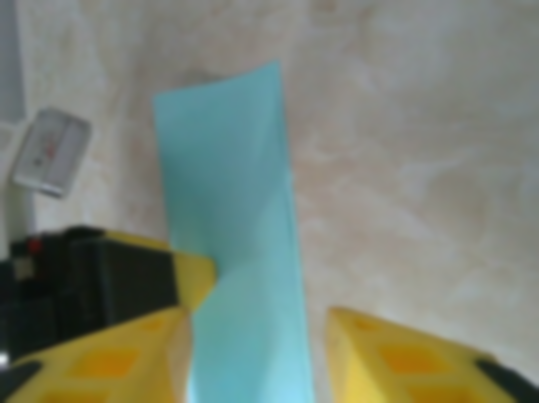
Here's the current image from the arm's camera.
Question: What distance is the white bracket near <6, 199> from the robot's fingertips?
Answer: Approx. 142mm

